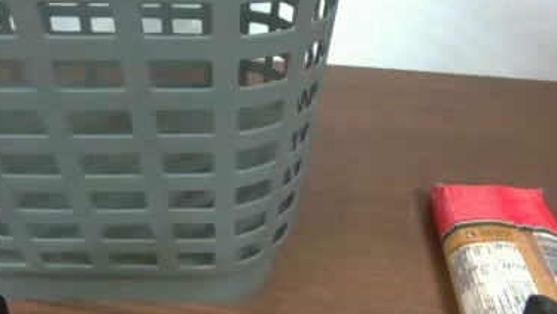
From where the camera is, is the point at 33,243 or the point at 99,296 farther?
the point at 99,296

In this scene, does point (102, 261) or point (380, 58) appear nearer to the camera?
point (102, 261)

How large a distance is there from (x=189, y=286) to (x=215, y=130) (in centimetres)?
12.3

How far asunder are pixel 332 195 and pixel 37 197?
23.0cm

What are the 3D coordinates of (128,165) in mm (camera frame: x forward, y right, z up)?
(223, -69, -4)

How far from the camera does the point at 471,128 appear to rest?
1.623ft

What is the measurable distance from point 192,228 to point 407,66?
443mm

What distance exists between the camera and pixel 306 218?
373 millimetres

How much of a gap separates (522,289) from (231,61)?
21.7cm

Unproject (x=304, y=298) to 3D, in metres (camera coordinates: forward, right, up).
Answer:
(0.309, 0.016, -0.089)

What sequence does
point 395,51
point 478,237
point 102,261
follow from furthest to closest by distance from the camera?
point 395,51, point 478,237, point 102,261

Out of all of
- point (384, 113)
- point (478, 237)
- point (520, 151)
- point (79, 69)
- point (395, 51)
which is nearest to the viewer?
point (79, 69)

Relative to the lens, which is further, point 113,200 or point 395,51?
point 395,51

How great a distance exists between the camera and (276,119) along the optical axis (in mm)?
217

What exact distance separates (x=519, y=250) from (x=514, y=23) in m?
0.365

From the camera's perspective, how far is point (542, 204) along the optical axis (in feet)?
1.178

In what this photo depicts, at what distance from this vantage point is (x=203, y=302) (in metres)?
0.302

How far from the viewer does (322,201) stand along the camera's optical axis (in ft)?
1.276

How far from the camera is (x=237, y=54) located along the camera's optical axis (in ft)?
0.598

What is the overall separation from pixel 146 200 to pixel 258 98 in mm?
76

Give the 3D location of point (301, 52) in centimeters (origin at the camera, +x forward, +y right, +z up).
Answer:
(19.5, 0.9, 4.2)

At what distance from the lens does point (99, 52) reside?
0.177 metres

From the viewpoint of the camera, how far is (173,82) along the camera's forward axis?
198 mm
